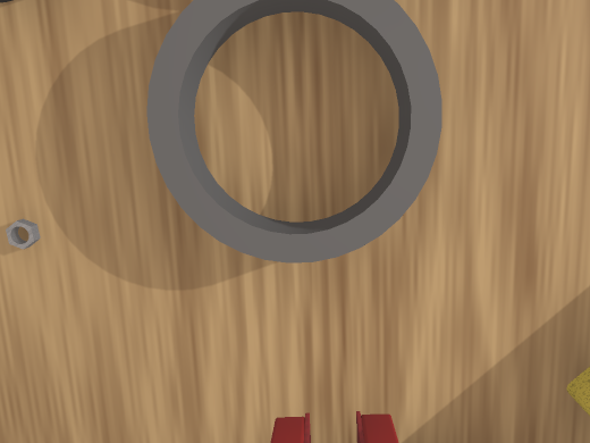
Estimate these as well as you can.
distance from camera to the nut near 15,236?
About 8.0 inches.
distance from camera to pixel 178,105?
About 6.8 inches.
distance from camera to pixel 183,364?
About 8.4 inches.
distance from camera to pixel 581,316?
About 8.1 inches.
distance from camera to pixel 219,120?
About 7.7 inches.
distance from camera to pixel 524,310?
About 8.1 inches.
